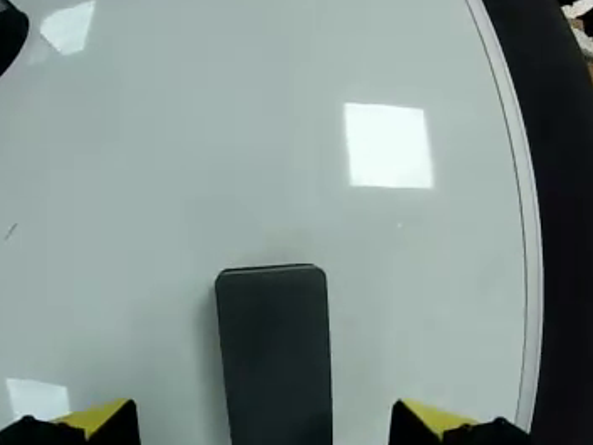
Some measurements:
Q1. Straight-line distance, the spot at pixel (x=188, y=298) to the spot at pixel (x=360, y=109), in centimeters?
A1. 14.3

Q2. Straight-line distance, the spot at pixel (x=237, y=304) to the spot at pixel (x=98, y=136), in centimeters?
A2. 13.5

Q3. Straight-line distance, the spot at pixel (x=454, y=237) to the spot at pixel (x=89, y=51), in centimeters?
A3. 26.3

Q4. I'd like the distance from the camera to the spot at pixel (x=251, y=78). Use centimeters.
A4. 19.7

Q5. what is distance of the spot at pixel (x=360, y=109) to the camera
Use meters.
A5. 0.199

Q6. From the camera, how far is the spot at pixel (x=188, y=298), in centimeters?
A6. 17.7

